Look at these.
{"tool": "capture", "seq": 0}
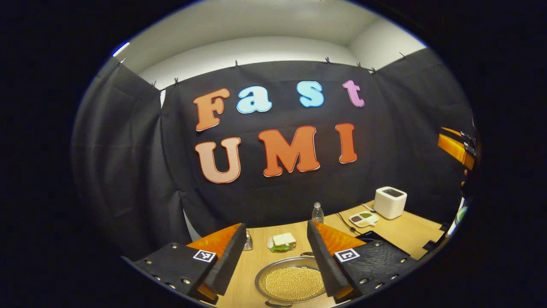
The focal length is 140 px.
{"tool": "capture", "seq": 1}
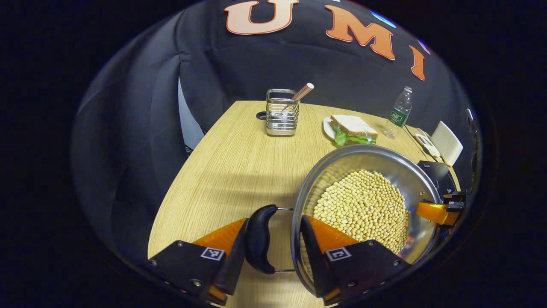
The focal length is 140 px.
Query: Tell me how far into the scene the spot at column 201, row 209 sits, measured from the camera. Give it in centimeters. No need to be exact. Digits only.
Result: 16
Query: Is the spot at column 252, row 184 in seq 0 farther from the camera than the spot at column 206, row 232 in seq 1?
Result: Yes
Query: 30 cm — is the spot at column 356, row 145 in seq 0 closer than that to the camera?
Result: No
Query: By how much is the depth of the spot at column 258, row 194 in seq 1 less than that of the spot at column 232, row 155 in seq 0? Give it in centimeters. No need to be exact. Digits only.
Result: 49
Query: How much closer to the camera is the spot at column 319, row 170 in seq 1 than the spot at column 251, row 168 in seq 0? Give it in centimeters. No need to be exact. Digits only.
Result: 54
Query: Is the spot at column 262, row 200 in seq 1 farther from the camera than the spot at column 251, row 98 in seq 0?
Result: No
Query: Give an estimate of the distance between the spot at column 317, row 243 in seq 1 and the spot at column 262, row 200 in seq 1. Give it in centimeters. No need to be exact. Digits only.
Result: 11
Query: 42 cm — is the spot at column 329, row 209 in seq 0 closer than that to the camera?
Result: No
